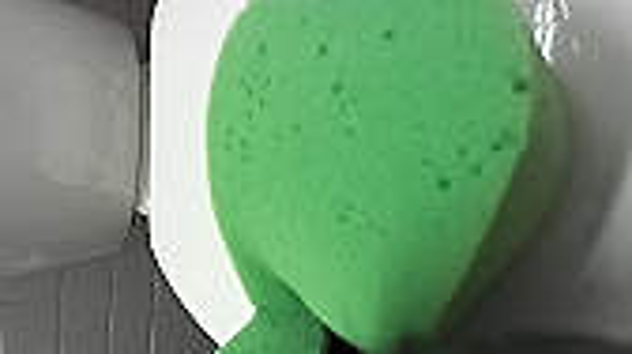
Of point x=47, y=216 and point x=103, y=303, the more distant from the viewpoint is point x=103, y=303.
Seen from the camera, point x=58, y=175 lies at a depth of 39.6 centimeters.
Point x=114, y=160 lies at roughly 43.3 centimeters from the camera.
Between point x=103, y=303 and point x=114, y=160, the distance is 34.7 centimeters.
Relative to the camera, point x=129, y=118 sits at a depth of 43.7 centimeters.
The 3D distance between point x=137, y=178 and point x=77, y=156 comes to 7.9 centimeters.
